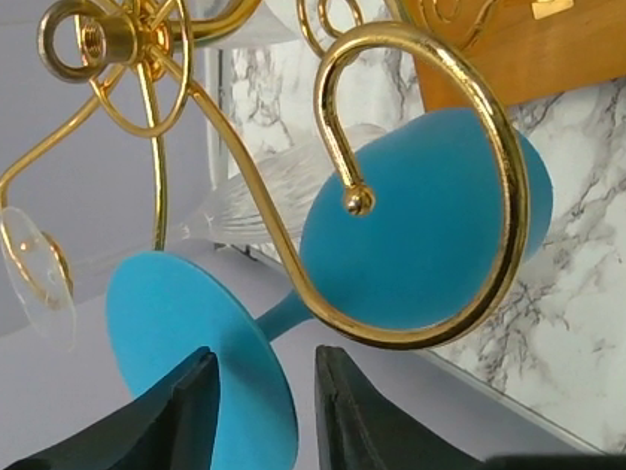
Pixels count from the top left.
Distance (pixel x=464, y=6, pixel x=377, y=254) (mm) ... 287
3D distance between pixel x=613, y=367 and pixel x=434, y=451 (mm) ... 414
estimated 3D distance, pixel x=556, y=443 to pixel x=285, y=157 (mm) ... 370
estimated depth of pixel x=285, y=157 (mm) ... 610
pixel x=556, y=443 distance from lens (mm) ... 491
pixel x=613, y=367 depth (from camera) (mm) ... 432
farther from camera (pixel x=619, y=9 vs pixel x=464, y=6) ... pixel x=464, y=6
